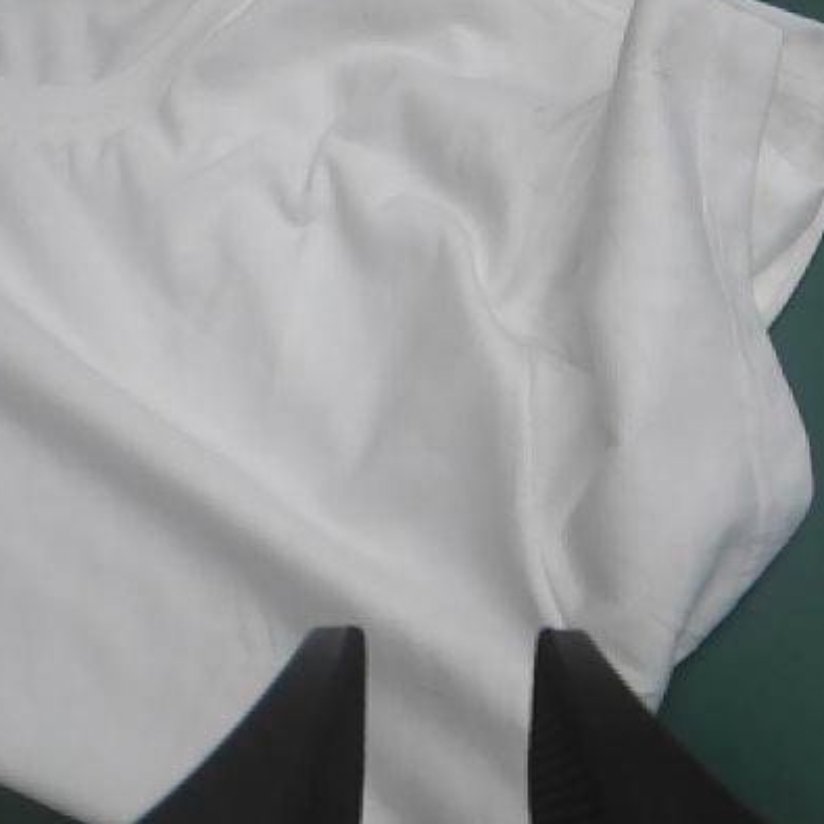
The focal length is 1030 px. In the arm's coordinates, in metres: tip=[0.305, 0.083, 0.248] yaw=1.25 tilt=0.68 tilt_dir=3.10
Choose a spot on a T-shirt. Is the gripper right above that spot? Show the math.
T-shirt: pixel (293, 293)
Spot straight below the gripper: (566, 725)
Error right in the image ~ -0.086 m
Error up in the image ~ 0.133 m
Image right, in the arm's axes = (cos(yaw), sin(yaw)) = (cos(1.25), sin(1.25)) = (0.315, 0.949)
Image up, in the arm's axes = (-sin(yaw), cos(yaw)) = (-0.949, 0.315)
Move = error right * image right + error up * image up = -0.086 * (0.315, 0.949) + 0.133 * (-0.949, 0.315) = (-0.153, -0.040) m
Target = tip + move = (0.305, 0.083) + (-0.153, -0.040) = (0.152, 0.043) m
Length of the move = sqrt((-0.153)**2 + (-0.040)**2) = 0.158 m
Lined up (within 0.02 m)? 0.158 >= 0.02, so no
